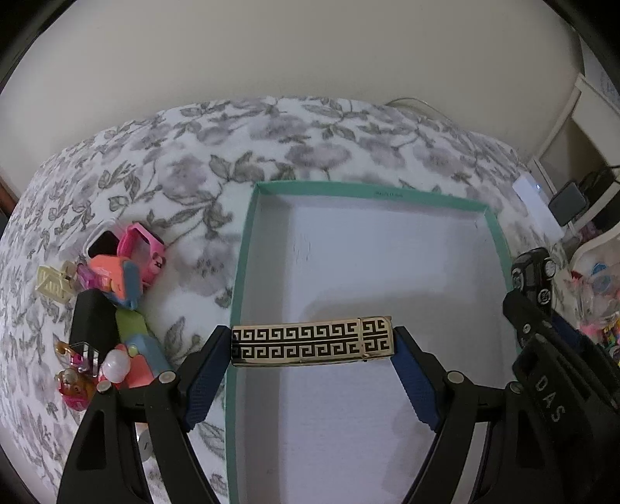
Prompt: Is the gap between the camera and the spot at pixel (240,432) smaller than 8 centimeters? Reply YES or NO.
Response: NO

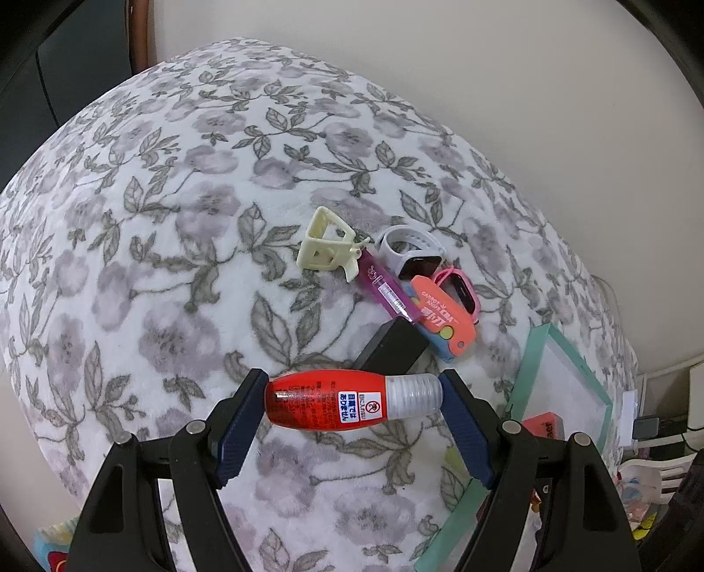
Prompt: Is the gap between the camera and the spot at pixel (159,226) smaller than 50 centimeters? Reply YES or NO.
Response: YES

